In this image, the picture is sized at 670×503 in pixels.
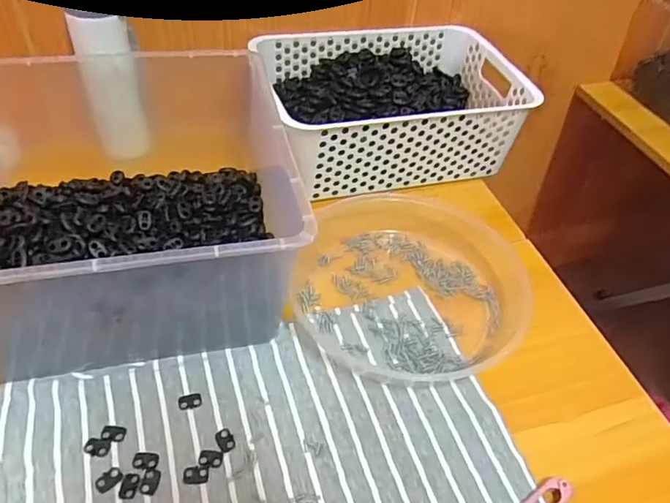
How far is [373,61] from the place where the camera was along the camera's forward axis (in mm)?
711

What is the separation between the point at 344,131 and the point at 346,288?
0.529 feet

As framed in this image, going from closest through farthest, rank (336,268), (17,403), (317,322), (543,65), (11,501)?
(11,501)
(17,403)
(317,322)
(336,268)
(543,65)

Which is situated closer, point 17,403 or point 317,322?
point 17,403

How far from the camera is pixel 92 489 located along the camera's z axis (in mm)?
394

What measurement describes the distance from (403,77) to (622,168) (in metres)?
0.596

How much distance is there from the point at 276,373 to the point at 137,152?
32.4 centimetres

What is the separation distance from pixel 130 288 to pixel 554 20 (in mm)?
762

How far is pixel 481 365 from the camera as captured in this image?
1.556 ft

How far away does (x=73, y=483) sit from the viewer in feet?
1.296

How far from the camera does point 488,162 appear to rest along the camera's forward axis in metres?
0.673

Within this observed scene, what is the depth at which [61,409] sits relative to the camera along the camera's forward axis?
0.432 metres

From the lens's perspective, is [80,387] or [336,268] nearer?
[80,387]

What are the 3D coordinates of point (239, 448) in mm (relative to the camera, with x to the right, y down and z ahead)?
(-74, 152, 423)

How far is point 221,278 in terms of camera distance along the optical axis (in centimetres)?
52.1

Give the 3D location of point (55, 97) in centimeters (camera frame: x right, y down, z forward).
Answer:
(-32.8, -18.1, 64.3)

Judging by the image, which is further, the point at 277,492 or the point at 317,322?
the point at 317,322

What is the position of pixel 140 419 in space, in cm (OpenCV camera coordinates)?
(-15.3, 13.3, 43.2)

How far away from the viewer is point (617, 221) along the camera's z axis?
112.0 centimetres

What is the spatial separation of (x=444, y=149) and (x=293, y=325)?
27.9 centimetres

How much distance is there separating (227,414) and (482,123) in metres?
0.413

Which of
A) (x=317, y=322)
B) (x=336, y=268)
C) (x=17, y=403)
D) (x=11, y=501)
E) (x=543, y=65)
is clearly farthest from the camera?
(x=543, y=65)

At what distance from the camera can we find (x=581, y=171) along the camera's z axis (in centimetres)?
114.7
